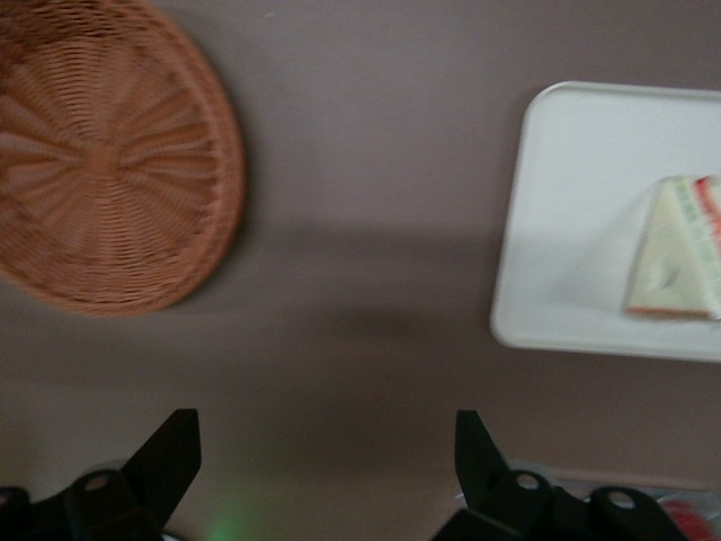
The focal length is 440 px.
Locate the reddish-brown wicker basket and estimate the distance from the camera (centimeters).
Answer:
[103,148], 42.0 centimeters

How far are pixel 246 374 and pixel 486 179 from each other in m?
0.339

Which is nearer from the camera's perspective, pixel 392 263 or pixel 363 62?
pixel 363 62

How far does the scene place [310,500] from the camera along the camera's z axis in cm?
55.8

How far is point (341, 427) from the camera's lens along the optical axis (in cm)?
52.3

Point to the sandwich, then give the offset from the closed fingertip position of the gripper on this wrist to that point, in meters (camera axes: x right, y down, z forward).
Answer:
(678, 265), offset (0.336, -0.064, 0.283)

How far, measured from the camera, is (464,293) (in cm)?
46.7

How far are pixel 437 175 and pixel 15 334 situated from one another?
50.2 cm

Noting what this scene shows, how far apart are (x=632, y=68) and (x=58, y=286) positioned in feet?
1.929

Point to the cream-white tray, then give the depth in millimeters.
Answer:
(586, 225), 440 millimeters

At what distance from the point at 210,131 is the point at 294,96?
0.085 metres

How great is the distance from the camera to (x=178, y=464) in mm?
132

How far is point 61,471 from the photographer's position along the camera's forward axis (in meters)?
0.552

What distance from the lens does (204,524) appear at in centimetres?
57.4

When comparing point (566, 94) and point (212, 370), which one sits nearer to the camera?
point (566, 94)

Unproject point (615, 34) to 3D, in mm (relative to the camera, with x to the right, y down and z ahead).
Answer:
(226, -216, 389)

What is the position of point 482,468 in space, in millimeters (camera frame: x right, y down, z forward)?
(31, 50, 113)

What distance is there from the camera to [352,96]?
1.345ft

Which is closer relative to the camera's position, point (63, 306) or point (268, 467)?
point (63, 306)

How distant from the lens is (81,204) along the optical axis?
43.8 cm
